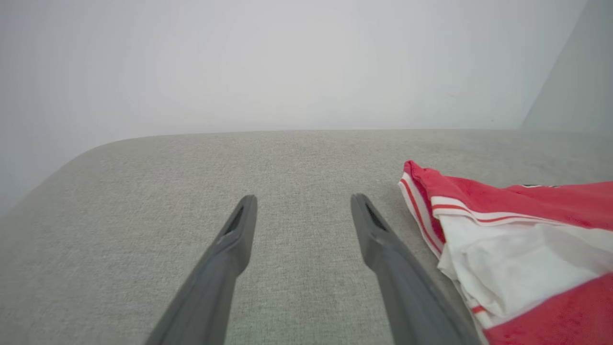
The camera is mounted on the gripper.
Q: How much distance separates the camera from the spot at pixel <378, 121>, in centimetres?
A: Around 60.3 centimetres
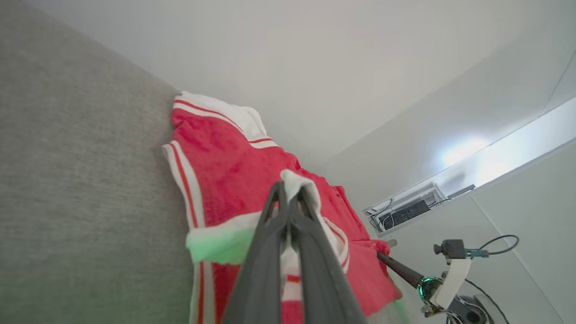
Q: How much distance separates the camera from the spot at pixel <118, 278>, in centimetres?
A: Around 10.4 centimetres
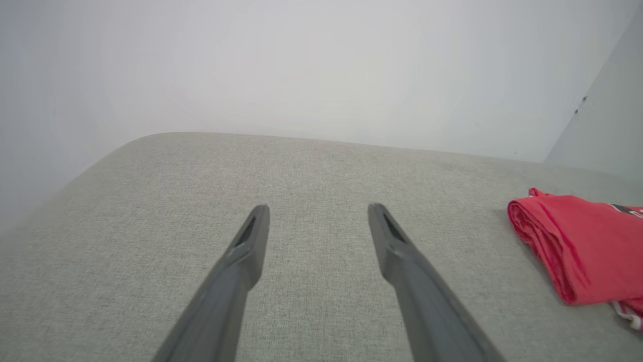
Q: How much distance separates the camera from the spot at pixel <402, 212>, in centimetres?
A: Around 29.1 centimetres
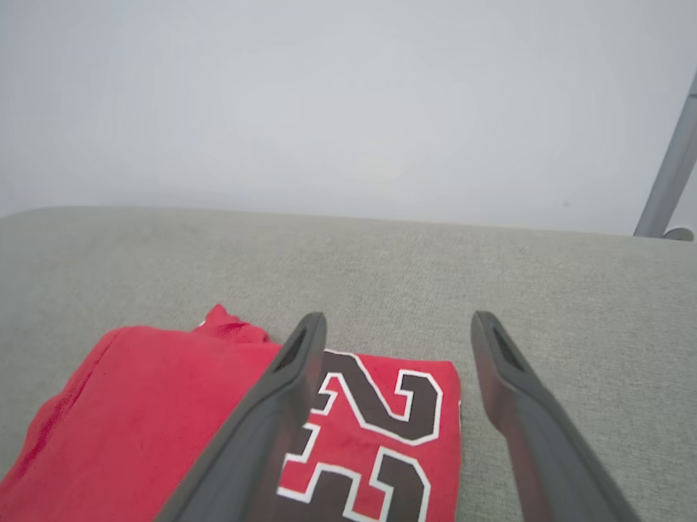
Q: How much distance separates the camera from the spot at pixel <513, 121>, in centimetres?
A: Around 43.9 centimetres
